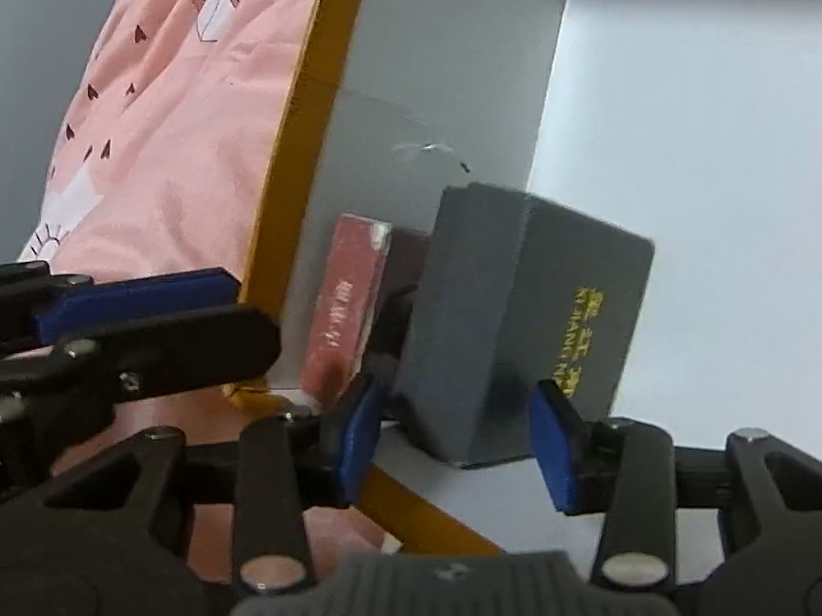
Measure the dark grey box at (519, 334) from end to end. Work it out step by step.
Actual size ≈ 7.0 cm
Endpoints: (486, 464), (553, 203)
Size in the image = √((553 - 486)² + (464 - 203)²) = 269 px
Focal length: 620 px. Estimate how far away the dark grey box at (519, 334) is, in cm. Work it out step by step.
Depth = focal length · actual size / size in the image = 620 · 7.0 / 269 = 16.1 cm
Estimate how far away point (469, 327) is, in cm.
15.4
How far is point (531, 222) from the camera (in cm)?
15.4
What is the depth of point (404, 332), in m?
0.176
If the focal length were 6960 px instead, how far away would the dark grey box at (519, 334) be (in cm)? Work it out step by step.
Depth = focal length · actual size / size in the image = 6960 · 7.0 / 269 = 181.1 cm
